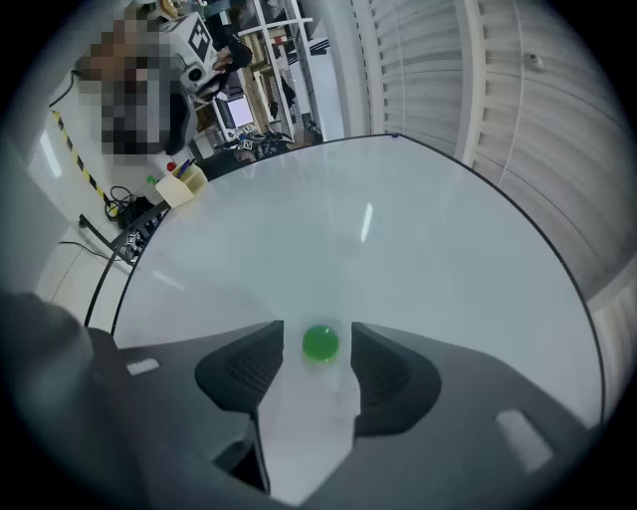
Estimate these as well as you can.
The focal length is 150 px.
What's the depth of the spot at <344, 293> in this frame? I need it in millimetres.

123 mm

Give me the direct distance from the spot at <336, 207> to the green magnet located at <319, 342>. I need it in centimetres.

16.1 cm

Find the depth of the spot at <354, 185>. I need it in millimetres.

230 mm

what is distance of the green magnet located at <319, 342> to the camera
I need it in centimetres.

10.7 cm

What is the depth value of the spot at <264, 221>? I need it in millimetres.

208 mm

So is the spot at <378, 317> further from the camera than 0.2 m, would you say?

no

